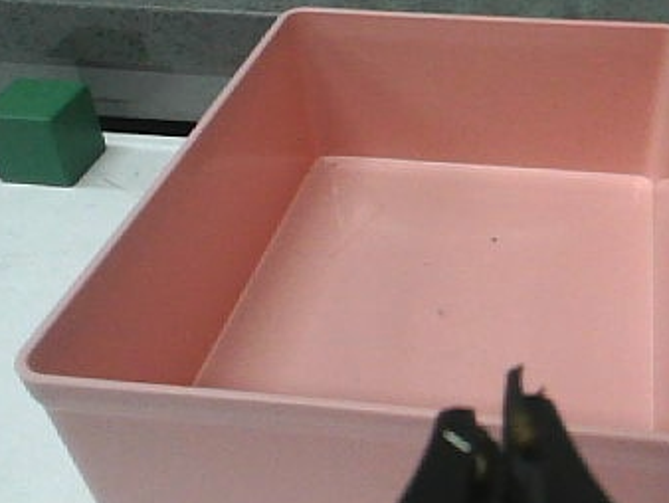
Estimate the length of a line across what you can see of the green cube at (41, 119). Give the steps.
True size ≈ 6.5 cm
Endpoints: (41, 80), (41, 183)
Size in the image = 183 - 80 = 103 px
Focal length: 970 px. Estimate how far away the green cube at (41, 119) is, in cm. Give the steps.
Distance from the camera = focal length × true size / size in the image = 970 × 6.5 / 103 = 61.2 cm
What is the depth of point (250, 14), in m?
0.598
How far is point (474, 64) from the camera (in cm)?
57.7
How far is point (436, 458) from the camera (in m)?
0.098
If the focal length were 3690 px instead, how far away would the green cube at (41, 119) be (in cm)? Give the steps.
Distance from the camera = focal length × true size / size in the image = 3690 × 6.5 / 103 = 232.9 cm
